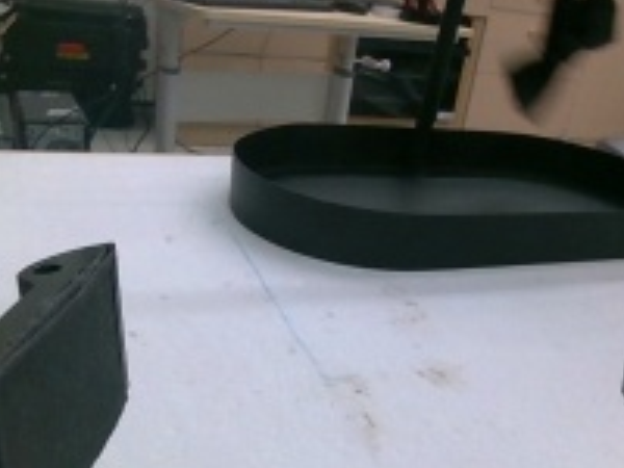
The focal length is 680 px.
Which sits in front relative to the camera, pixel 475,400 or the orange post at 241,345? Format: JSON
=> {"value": null}
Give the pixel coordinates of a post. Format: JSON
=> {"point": [453, 32]}
